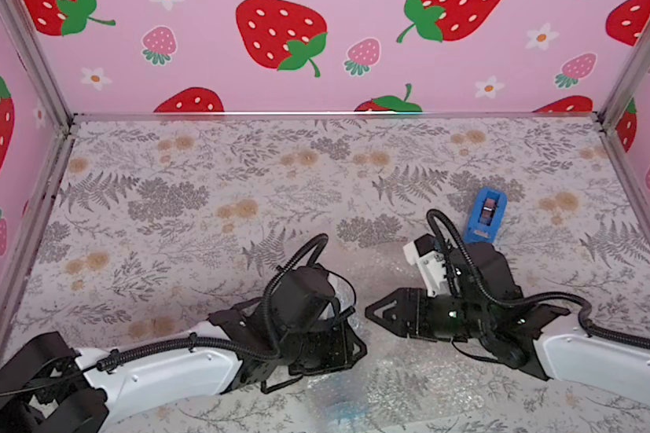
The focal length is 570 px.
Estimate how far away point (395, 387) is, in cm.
87.3
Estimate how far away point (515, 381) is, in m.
0.876
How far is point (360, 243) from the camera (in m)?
1.045
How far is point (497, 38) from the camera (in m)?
1.129
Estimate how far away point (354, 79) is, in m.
1.204
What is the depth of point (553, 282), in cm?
99.0
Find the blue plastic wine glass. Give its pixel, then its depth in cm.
(339, 405), 78.2 cm
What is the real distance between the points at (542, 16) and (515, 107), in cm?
23.6
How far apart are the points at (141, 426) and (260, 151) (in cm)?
55.9
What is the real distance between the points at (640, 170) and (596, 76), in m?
0.215
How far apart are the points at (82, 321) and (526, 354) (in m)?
0.688
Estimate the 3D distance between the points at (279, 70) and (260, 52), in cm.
5.7
